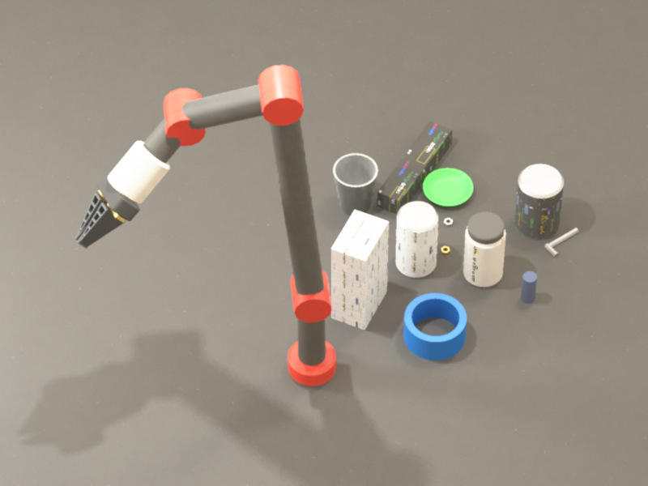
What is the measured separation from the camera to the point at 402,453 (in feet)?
13.52

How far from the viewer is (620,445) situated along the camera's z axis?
412.9 centimetres

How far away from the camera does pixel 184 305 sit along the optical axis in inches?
169.65

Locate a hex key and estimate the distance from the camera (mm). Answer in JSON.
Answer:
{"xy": [559, 240], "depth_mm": 4385}

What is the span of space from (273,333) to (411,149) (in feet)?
1.40

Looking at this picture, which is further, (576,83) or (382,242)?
(576,83)

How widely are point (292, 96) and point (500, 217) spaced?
0.67m

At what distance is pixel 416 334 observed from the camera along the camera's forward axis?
13.808ft

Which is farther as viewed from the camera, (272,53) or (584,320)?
(272,53)

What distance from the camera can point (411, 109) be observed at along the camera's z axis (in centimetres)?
458.2

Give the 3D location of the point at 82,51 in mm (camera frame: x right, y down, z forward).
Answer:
(-423, -335, 4674)

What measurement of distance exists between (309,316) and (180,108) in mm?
411

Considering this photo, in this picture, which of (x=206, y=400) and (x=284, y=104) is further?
(x=206, y=400)

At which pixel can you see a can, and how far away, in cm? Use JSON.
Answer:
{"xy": [416, 239], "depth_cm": 426.4}

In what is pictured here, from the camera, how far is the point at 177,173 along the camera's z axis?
4491 millimetres

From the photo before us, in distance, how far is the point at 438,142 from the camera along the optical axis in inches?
176.47

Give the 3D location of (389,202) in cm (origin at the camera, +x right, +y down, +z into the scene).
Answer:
(10.8, -6.8, 441.6)

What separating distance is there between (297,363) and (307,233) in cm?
32.2

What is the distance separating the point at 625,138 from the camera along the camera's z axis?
14.886 feet
